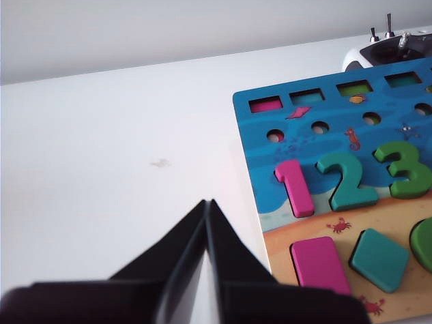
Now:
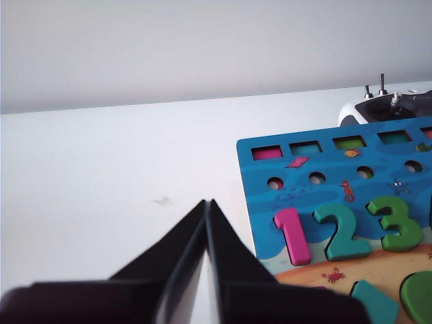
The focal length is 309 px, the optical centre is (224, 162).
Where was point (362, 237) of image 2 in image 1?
[368, 185]
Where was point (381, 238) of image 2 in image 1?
[389, 185]
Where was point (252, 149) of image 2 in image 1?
[250, 102]
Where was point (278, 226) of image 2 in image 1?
[279, 179]
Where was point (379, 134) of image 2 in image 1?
[386, 77]
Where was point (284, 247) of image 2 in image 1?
[286, 199]
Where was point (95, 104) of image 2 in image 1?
[86, 69]
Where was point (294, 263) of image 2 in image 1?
[297, 215]
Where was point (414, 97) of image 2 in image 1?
[424, 37]
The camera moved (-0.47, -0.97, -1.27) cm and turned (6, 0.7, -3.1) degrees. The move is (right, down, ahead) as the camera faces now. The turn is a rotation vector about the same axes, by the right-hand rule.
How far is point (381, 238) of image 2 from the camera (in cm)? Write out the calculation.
Match in image 1: (389, 185)
Lens distortion: small
Corrected for the turn = (389, 185) rotated by (-6, -0.7, 3.1) degrees = (384, 227)
Parallax in y = 227 − 238 = -11 px
Pixels from centre = 227 − 162 = 65 px
Depth = (focal length × move down − pixels from centre × move ahead) ÷ parallax = (309 × (-0.97) − 65 × (-1.27)) ÷ (-11) = (-299.73 − (-82.55)) ÷ (-11) = -217.18 ÷ (-11) = 19.7 cm
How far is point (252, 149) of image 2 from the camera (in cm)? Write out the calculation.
Match in image 1: (250, 102)
Lens distortion: small
Corrected for the turn = (250, 102) rotated by (-6, -0.7, 3.1) degrees = (248, 136)
Parallax in y = 136 − 149 = -13 px
Pixels from centre = 136 − 162 = -26 px
Depth = (focal length × move down − pixels from centre × move ahead) ÷ parallax = (309 × (-0.97) − (-26) × (-1.27)) ÷ (-13) = (-299.73 − 33.02) ÷ (-13) = -332.75 ÷ (-13) = 25.6 cm
